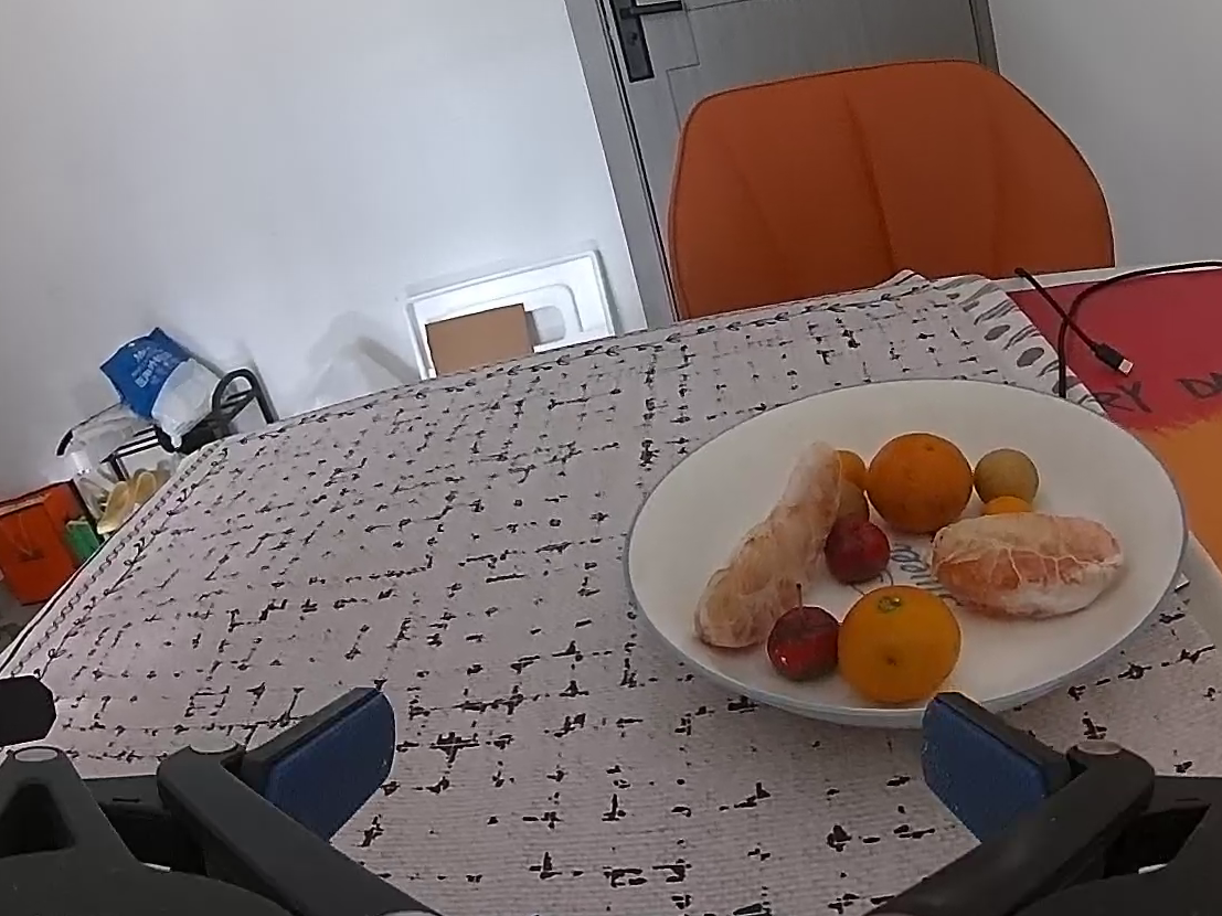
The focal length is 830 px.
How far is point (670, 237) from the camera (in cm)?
75.8
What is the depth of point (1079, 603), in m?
0.250
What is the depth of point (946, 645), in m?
0.237
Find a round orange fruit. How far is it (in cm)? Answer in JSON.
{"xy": [920, 480], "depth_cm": 30.7}
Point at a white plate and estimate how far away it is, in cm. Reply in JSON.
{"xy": [1098, 470], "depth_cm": 29.1}
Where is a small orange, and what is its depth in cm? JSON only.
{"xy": [902, 635], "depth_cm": 23.7}
